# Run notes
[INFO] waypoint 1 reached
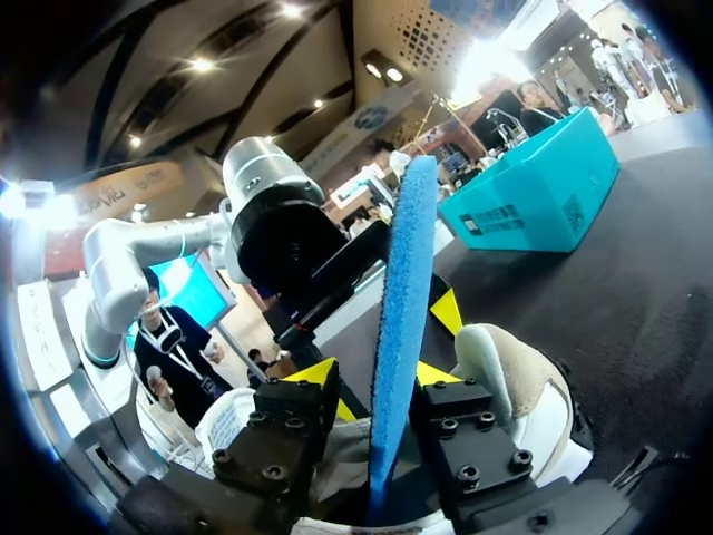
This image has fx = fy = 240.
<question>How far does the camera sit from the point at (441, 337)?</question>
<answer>341mm</answer>
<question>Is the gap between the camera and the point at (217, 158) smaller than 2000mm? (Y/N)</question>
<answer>N</answer>
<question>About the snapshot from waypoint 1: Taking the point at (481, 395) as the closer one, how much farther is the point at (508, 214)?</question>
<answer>258mm</answer>
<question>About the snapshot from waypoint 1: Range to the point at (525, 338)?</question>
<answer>204mm</answer>
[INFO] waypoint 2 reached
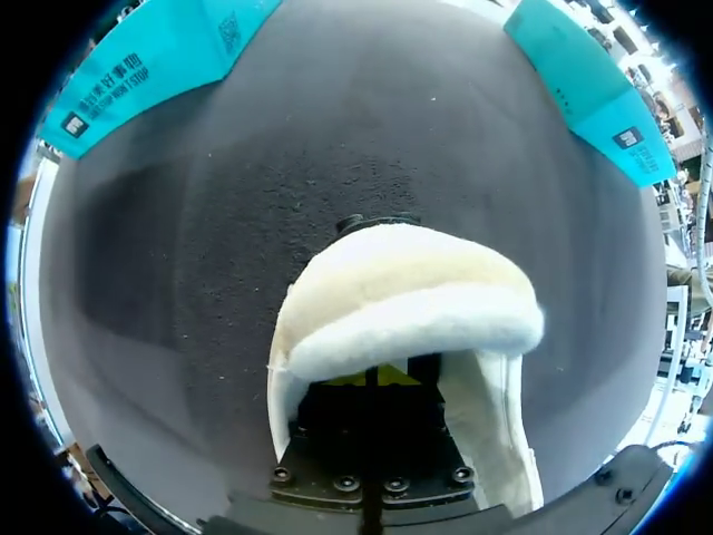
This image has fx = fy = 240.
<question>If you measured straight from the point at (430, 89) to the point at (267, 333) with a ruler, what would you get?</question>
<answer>234mm</answer>
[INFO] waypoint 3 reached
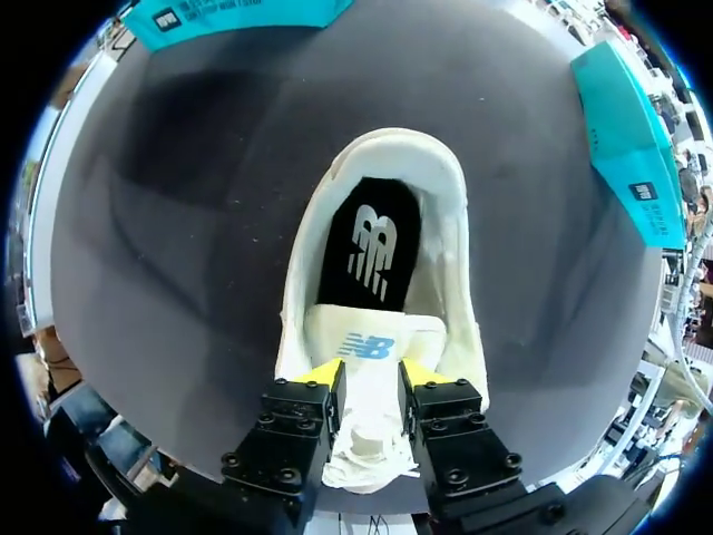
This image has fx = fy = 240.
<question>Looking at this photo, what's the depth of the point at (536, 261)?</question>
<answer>209mm</answer>
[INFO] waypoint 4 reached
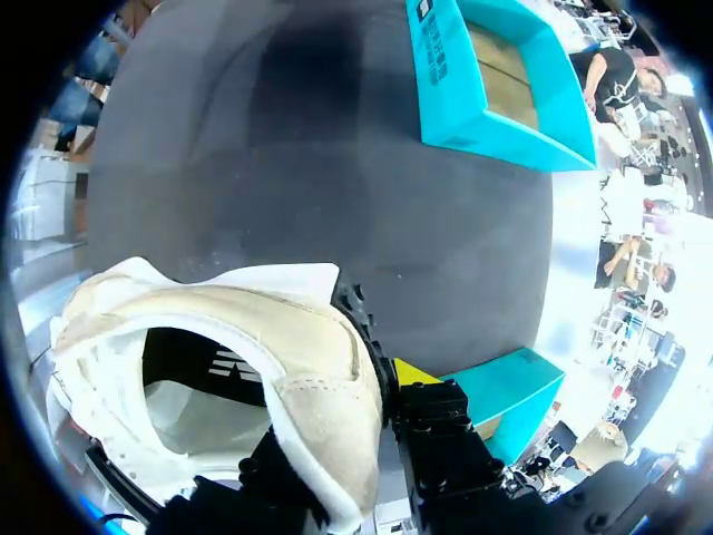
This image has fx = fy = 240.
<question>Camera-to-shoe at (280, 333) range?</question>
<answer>69mm</answer>
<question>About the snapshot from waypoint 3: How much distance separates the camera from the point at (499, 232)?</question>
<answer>200mm</answer>
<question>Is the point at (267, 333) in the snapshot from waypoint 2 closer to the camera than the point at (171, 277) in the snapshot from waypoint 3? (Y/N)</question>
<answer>Y</answer>
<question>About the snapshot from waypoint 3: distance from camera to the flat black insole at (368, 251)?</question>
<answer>166mm</answer>
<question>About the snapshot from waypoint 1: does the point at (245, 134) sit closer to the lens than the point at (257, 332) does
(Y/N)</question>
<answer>N</answer>
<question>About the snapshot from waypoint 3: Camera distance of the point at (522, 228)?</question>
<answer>203mm</answer>
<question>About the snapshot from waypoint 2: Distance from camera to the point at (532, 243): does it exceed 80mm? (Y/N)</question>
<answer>Y</answer>
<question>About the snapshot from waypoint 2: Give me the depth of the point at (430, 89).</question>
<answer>157mm</answer>
